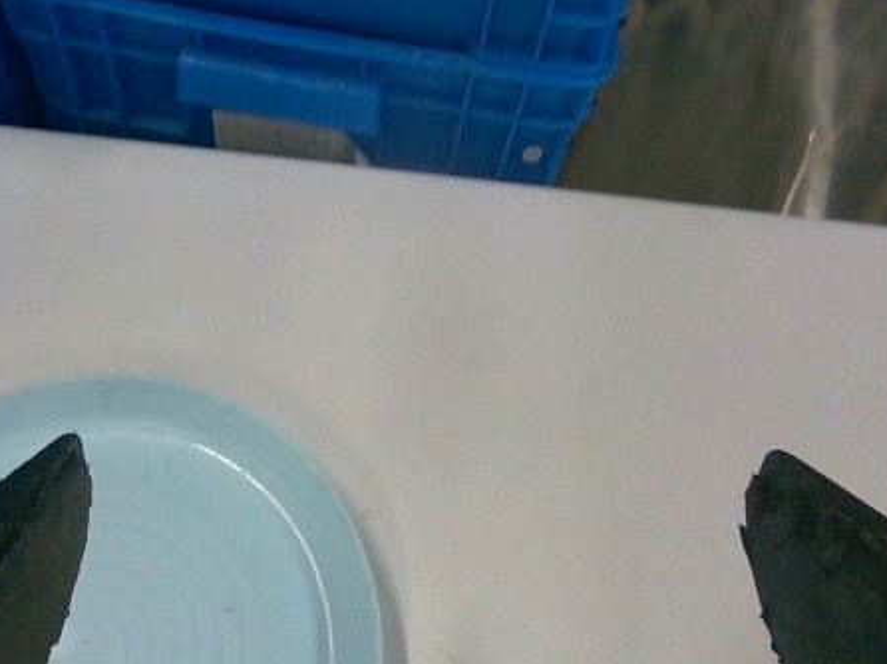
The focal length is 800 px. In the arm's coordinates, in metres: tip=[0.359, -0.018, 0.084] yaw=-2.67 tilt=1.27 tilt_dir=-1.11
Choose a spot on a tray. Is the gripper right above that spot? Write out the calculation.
Tray: pixel (193, 587)
Where the gripper would land: below the image
Error right in the image ≈ -0.050 m
Error up in the image ≈ 0.049 m
Image right, in the arm's axes = (cos(yaw), sin(yaw)) = (cos(-2.67), sin(-2.67)) = (-0.891, -0.454)
Image up, in the arm's axes = (-sin(yaw), cos(yaw)) = (0.454, -0.891)
Move = error right × image right + error up × image up = -0.050 × (-0.891, -0.454) + 0.049 × (0.454, -0.891) = (0.067, -0.021) m
Target = tip + move = (0.359, -0.018) + (0.067, -0.021) = (0.426, -0.039) m
Length of the move = √(0.067² + (-0.021)²) = 0.070 m
Lined up (within 0.02 m)? 0.070 ≥ 0.02, so no
